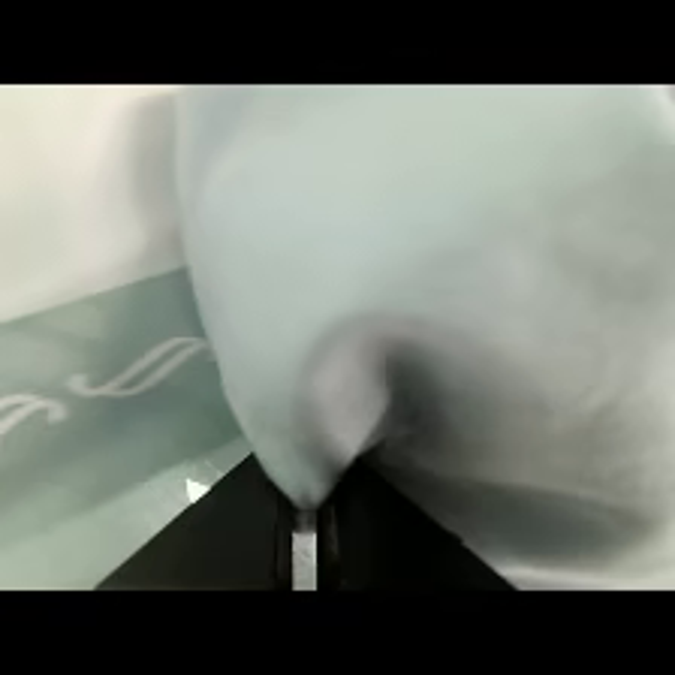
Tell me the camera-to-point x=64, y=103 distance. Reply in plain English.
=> Approximately 12.2 centimeters.
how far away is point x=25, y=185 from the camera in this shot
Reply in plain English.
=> Its depth is about 12.3 centimeters.
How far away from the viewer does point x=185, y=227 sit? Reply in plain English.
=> Approximately 14.1 centimeters.
